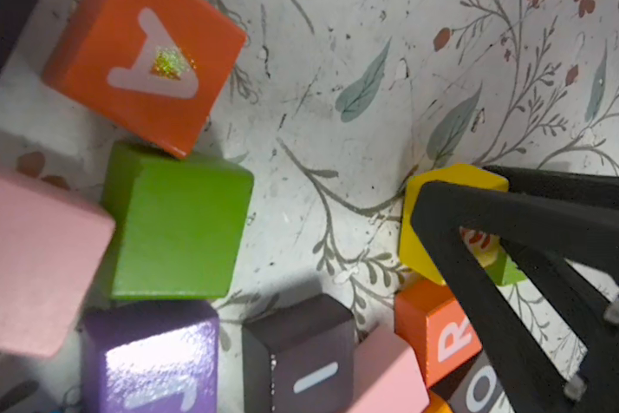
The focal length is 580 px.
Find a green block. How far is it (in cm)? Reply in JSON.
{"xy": [178, 203], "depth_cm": 12.4}
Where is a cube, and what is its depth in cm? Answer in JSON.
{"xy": [149, 48], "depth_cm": 11.3}
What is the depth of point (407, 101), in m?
0.181
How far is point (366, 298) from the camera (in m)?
0.191
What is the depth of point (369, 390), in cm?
17.9
